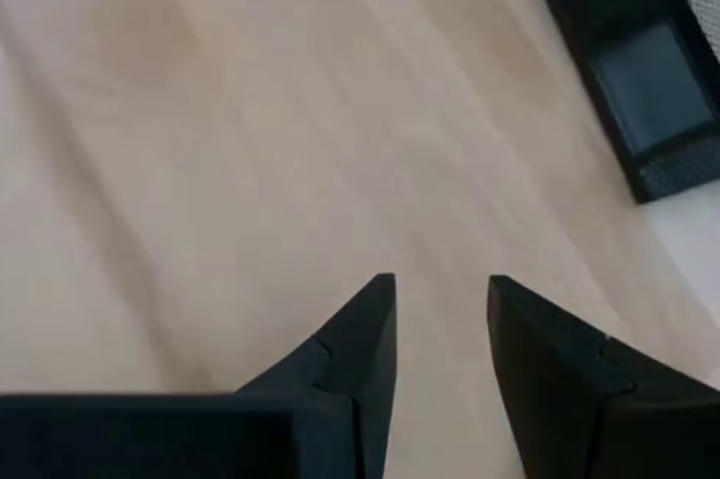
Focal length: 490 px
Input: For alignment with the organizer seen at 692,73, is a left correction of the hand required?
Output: No.
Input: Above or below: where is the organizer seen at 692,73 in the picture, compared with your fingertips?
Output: The organizer seen at 692,73 appears above the fingertips in the picture.
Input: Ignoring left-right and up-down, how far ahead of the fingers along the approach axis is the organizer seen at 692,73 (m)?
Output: I'd say 0.184 meters.
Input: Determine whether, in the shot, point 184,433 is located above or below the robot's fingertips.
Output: Point 184,433 appears below the robot's fingertips in the shot.
